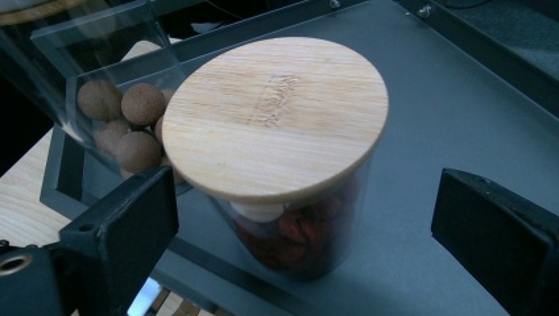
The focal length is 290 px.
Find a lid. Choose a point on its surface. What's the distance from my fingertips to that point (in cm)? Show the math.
Where the fingertips would meet: pixel (301, 179), depth: about 11.2 cm
Lid: pixel (276, 113), depth: about 8.2 cm
Ahead = object depth - fingertip depth = 8.2 - 11.2 = -3.0 cm
Right of the fingertips: about -1.0 cm
Down from the fingertips: about -2.1 cm
Total distance = sqrt(ahead^2 + right^2 + down^2) = sqrt((-3.0)^2 + (-1.0)^2 + (-2.1)^2) = 3.8 cm
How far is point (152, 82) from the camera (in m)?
0.120
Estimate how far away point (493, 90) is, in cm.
18.8
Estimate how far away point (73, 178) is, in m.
0.182
